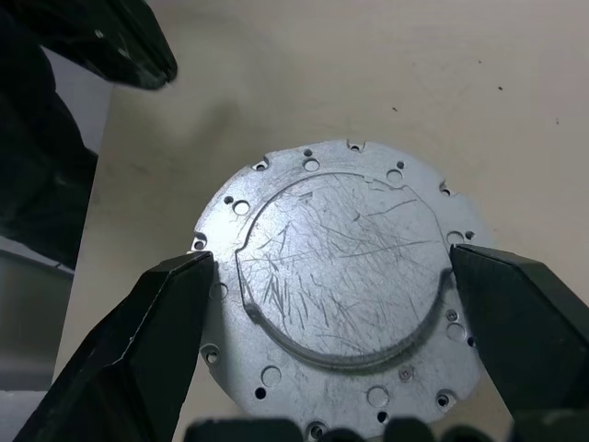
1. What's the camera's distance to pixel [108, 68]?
around 4.3 in
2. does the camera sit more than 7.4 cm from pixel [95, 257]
yes
